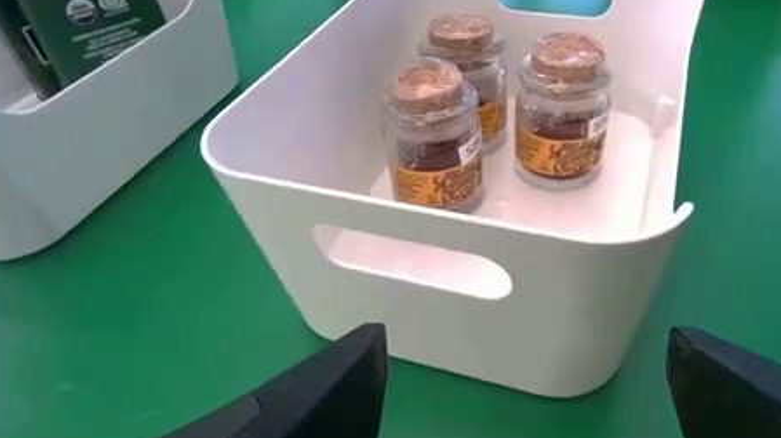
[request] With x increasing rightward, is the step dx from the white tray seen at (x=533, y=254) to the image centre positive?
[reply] no
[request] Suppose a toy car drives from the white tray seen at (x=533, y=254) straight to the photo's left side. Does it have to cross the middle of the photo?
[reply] yes
